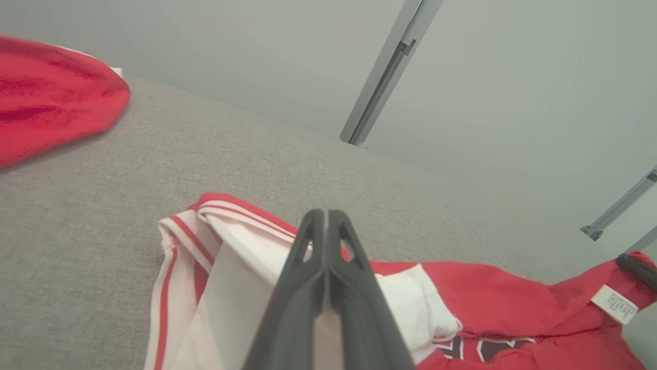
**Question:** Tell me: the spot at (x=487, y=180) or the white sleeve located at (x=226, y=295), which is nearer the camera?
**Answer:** the white sleeve located at (x=226, y=295)

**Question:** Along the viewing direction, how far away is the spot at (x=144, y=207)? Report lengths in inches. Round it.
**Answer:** approx. 8 in

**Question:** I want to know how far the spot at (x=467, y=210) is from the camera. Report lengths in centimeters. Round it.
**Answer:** approx. 42 cm

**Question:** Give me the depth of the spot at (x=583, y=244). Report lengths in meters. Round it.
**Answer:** approx. 0.54 m

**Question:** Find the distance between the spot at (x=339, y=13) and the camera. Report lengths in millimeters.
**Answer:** approx. 635 mm

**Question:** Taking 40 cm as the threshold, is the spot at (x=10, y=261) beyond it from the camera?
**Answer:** no

